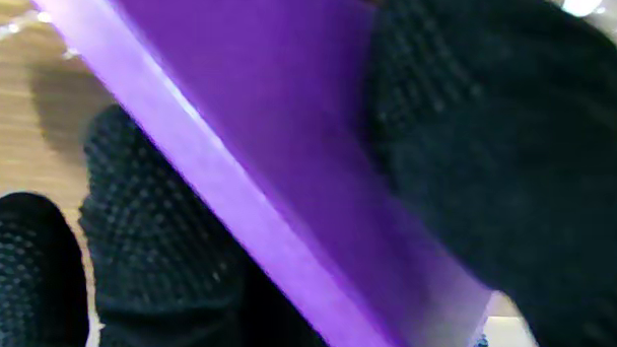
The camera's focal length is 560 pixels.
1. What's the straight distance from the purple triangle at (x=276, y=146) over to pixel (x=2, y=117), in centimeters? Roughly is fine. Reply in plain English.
Around 5 cm, point to point.
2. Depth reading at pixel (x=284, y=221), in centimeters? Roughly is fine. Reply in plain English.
It's about 7 cm away.
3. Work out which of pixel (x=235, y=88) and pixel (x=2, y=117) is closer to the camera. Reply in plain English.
It looks like pixel (x=235, y=88) is nearer.
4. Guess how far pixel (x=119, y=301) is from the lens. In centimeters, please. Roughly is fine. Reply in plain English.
That's 8 cm.
